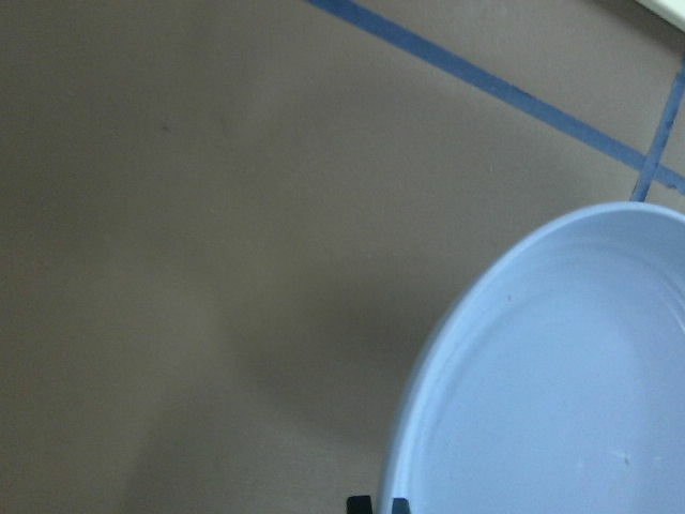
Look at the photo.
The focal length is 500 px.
The estimated depth of the point at (547, 147) from the camera is 27.2 centimeters.
Along the camera's viewing axis, the point at (259, 168) is 23.2 centimeters out.
The point at (162, 107) has a depth from the camera of 21.6 centimeters.
The point at (23, 46) lies at roughly 20.1 centimeters from the camera.
The distance between the lens and the point at (106, 390) is 22.3 centimeters.
The distance from the point at (547, 147) to the point at (536, 345) is 12.8 centimeters.
Measured from the camera, the point at (536, 345) is 19.3 centimeters away.
